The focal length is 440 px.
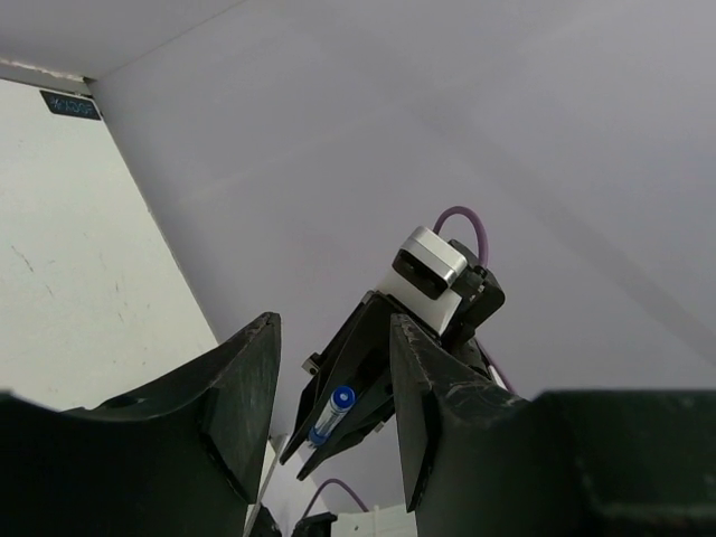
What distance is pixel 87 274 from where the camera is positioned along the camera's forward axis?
1.823 ft

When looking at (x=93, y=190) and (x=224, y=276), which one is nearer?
(x=93, y=190)

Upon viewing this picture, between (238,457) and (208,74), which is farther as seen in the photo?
(208,74)

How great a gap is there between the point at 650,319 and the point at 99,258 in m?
0.882

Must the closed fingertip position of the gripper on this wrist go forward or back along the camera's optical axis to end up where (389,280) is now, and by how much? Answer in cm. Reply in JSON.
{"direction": "forward", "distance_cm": 17.4}

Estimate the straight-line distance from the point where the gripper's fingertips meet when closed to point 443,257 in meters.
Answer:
0.158

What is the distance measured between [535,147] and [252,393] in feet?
2.364

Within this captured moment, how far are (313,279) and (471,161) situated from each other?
344mm

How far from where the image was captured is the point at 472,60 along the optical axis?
2.280 feet

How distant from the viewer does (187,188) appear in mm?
799

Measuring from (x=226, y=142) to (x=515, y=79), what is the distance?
1.617ft

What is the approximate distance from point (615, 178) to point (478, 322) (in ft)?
1.605

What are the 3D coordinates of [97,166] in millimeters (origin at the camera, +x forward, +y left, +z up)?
(653, 378, 160)

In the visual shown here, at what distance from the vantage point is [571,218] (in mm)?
732

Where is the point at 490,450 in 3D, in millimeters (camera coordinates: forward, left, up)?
(49, -16, -20)

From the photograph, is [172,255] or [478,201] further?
[172,255]

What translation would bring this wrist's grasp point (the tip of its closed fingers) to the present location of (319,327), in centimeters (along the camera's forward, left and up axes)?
(68.9, 5.2, -8.7)

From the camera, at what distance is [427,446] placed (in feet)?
0.276

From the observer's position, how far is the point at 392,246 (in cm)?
78.3

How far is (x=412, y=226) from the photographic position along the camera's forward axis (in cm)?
77.0

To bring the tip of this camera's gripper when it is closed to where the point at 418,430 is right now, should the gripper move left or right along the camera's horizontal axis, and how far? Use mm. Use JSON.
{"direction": "right", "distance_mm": 20}

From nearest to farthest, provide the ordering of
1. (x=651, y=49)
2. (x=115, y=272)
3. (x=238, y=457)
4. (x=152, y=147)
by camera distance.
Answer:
(x=238, y=457) → (x=115, y=272) → (x=651, y=49) → (x=152, y=147)

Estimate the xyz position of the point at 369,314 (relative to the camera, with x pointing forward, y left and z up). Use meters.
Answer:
(0.309, -0.014, -0.029)

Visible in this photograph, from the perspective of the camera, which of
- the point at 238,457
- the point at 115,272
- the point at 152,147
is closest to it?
the point at 238,457

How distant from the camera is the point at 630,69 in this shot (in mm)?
671

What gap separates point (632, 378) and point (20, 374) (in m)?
0.915

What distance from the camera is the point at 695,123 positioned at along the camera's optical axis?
0.678 meters
